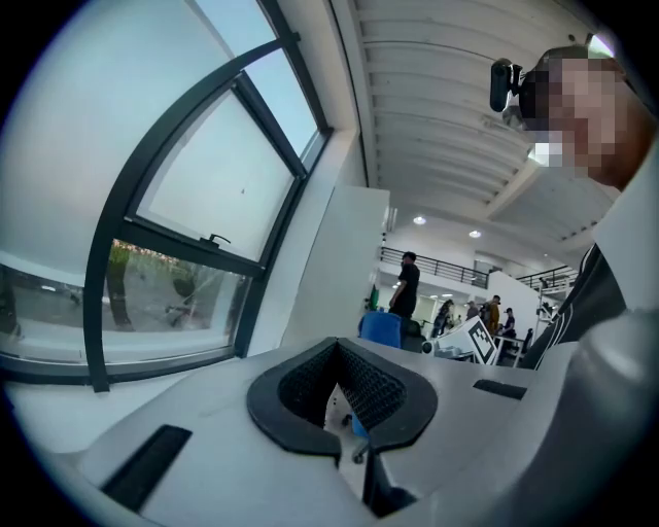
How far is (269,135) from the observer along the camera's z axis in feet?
2.48

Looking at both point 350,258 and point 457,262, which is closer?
point 350,258

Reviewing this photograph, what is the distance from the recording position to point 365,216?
1.01m

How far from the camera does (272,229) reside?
109.2cm

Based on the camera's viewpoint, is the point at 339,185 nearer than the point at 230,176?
No

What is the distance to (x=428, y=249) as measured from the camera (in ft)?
12.06

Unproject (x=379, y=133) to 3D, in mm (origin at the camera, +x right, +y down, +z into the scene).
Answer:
(538, -1506, 1479)

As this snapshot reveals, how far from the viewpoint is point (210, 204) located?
25.21 inches

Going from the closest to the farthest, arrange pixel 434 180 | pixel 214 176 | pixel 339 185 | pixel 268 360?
1. pixel 268 360
2. pixel 214 176
3. pixel 339 185
4. pixel 434 180

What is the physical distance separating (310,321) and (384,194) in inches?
39.34

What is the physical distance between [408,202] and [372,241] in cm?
216.6

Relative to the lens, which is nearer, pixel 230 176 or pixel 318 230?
pixel 230 176

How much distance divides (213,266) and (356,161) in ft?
5.23

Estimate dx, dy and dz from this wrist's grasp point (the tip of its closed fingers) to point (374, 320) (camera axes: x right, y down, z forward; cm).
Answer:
(3.7, 1.2, 5.3)

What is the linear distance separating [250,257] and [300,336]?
0.62 metres

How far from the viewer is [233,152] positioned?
641 millimetres

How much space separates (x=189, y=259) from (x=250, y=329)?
2.184 ft

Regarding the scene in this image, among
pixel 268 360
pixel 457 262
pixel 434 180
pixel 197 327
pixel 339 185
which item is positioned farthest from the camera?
pixel 457 262

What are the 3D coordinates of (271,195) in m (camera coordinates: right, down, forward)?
(-0.432, -0.467, 0.997)

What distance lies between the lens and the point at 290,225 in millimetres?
1132

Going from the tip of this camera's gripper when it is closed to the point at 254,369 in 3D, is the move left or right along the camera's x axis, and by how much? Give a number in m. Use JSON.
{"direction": "left", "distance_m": 0.047}

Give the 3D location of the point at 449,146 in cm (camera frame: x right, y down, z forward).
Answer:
(129.1, -128.5, 125.5)

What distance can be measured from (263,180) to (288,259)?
0.56 meters

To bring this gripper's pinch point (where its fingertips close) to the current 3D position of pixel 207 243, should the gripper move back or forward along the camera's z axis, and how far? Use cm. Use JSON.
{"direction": "forward", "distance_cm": 56.0}

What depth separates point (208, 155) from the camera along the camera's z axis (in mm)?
535

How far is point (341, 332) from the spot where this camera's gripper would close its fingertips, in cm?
87.3

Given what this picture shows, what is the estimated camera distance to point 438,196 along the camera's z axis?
210.1 centimetres
